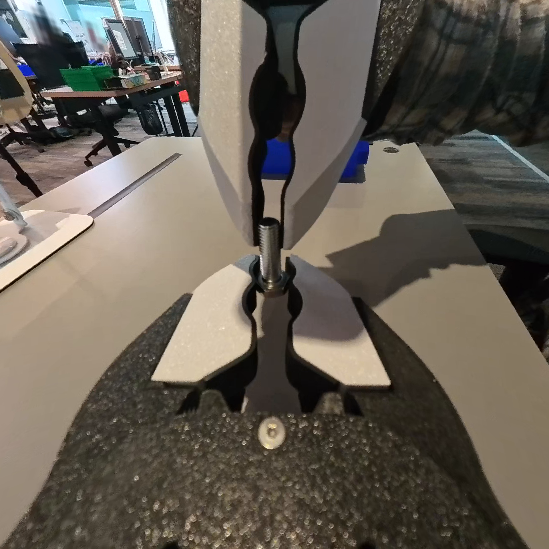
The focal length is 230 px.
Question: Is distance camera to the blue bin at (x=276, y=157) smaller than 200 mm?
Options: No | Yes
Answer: No

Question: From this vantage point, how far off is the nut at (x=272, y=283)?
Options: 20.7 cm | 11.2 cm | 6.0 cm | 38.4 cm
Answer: 11.2 cm

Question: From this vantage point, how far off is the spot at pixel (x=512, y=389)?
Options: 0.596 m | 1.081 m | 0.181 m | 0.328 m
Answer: 0.181 m

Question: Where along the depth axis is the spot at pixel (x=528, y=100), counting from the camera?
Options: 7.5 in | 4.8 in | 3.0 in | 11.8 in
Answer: 7.5 in

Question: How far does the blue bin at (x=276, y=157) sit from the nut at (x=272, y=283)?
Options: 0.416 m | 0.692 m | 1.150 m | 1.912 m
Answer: 0.416 m

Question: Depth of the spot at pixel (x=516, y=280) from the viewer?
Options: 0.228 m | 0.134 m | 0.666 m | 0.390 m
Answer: 0.390 m

